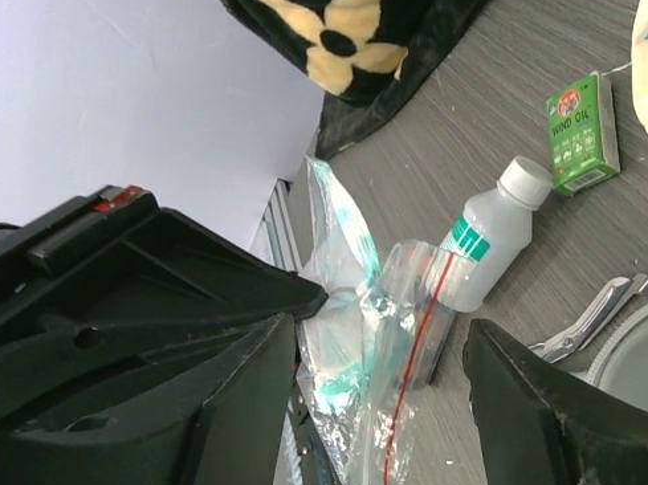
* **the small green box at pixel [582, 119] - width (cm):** 3.5
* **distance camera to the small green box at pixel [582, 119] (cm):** 28.5
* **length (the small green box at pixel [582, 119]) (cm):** 6.1
